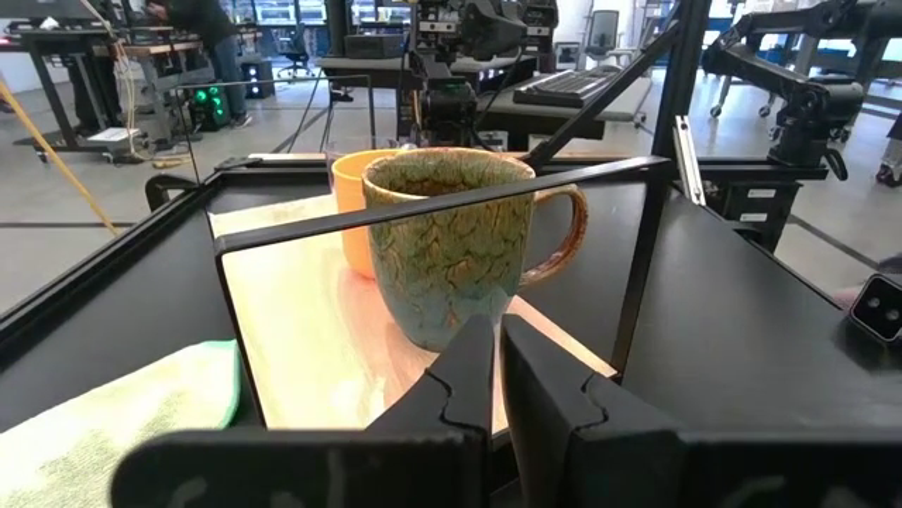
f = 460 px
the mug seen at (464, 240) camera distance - 24.4 cm
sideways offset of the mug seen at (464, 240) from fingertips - Left 0.5 cm
